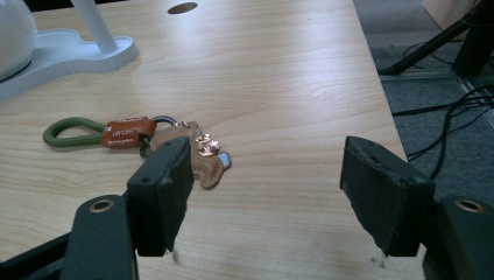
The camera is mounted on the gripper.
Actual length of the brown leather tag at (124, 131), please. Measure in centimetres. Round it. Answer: 4 centimetres
